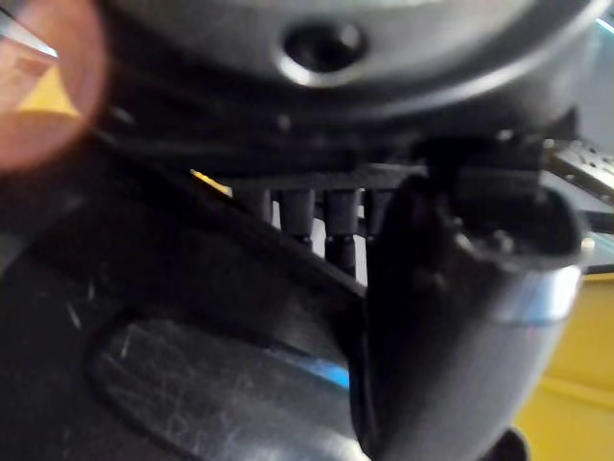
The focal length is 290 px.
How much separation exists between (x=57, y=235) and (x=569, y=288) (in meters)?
0.102

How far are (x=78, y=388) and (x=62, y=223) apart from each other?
4.2 cm

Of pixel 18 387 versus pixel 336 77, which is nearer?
pixel 336 77

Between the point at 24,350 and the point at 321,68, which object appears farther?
the point at 24,350

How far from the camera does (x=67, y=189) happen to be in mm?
68

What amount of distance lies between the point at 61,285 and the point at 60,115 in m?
0.041

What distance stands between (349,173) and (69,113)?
7.0 centimetres

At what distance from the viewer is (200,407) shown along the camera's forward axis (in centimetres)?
7.5

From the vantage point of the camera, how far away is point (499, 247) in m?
0.041

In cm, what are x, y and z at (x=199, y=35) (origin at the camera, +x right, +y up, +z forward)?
(-1.7, 2.9, 4.0)

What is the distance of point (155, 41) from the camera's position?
0.041 meters

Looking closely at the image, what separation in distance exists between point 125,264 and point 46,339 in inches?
1.01

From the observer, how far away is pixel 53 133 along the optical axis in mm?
66

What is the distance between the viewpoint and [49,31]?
1.62 inches

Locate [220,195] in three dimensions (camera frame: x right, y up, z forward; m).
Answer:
(-0.026, 0.013, 0.075)

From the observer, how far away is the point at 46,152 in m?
0.066

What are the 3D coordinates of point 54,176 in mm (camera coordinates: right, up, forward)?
(-62, 16, 67)

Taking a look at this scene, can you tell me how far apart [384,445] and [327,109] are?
6.9 cm

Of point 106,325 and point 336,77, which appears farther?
point 106,325

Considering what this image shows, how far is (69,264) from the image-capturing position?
0.070 metres

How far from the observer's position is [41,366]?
0.070m
